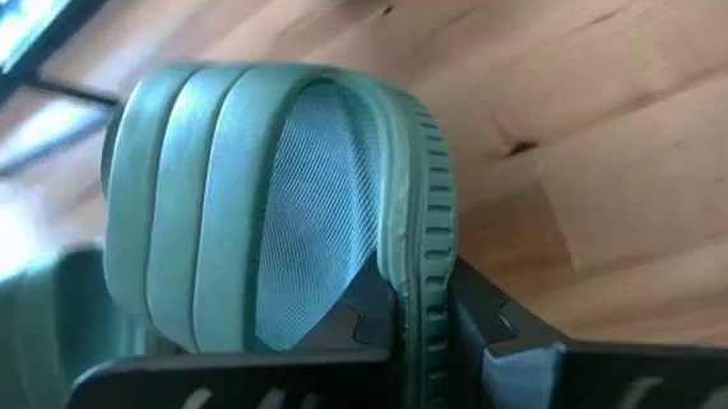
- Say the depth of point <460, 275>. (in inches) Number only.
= 3.4
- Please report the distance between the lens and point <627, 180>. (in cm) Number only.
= 13.5
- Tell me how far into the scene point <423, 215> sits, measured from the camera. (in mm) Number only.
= 88
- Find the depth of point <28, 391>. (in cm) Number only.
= 22.8
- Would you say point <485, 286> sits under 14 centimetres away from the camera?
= Yes
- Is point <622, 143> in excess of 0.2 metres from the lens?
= No
